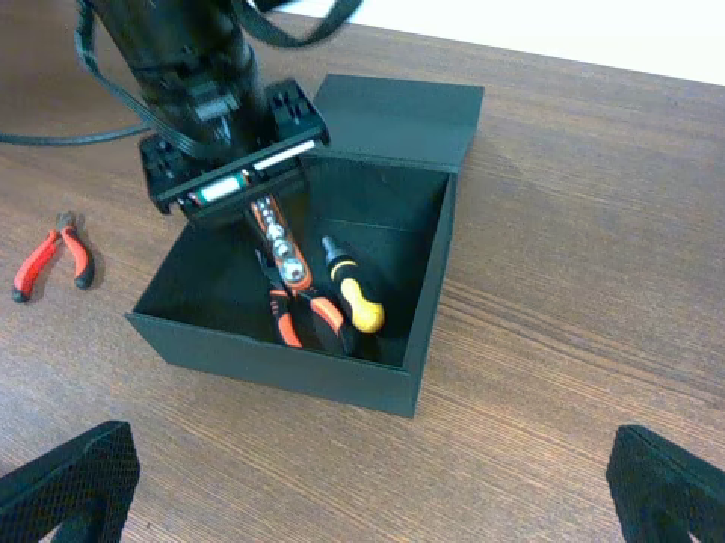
Compute the distance along the gripper's forward axis from the finger tips to the screwdriver.
a: 0.447 metres b: 0.270 metres
=> b
my fingertips and the dark green box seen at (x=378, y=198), less than 0.3 metres apart?
a: No b: Yes
=> a
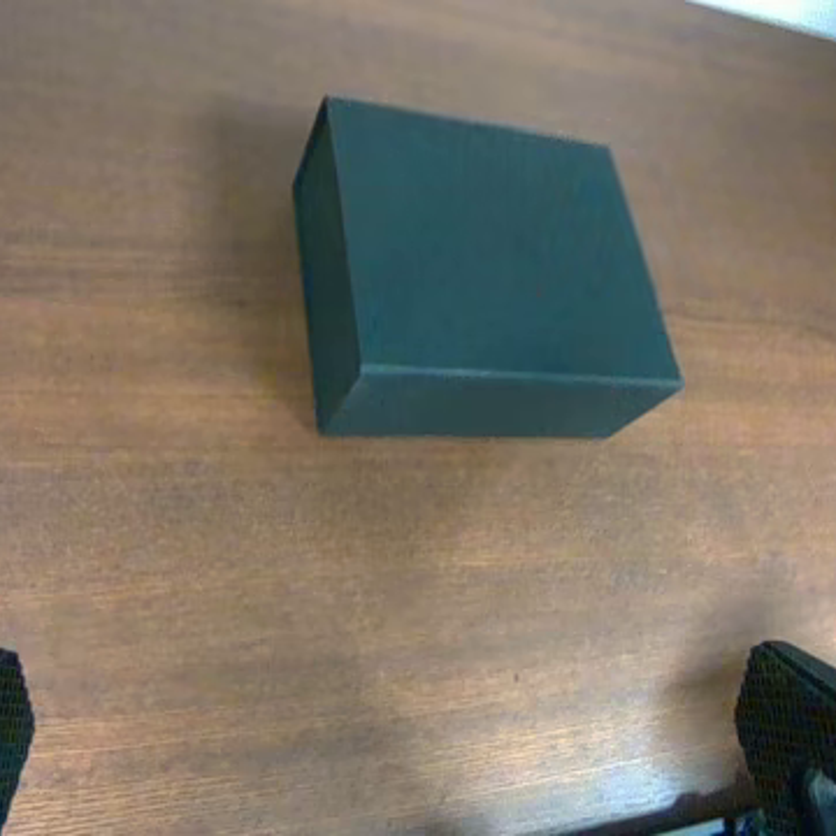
Compute the distance along the gripper's forward axis from the finger tips to the dark green box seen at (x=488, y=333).
a: 0.637 metres b: 0.314 metres
=> b
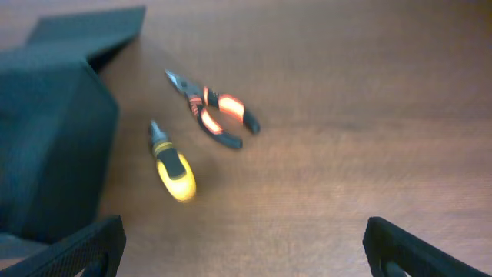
Compute the distance along the gripper's forward axis from the finger tips to the pliers.
a: 1.126 metres b: 0.241 metres c: 0.520 metres
=> b
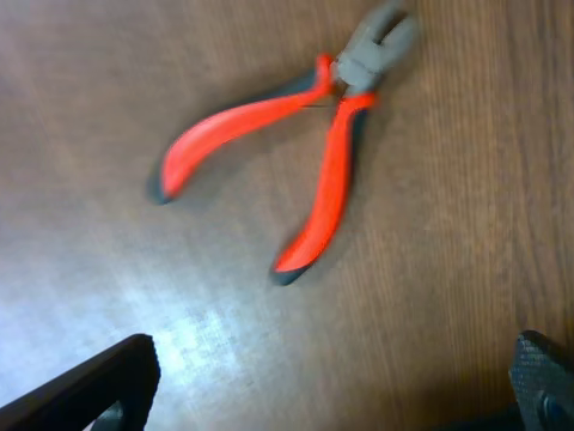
Compute the distance along the gripper's forward axis from the finger tips to the pliers.
a: 0.040 metres b: 0.100 metres c: 0.159 metres d: 0.064 metres
=> d
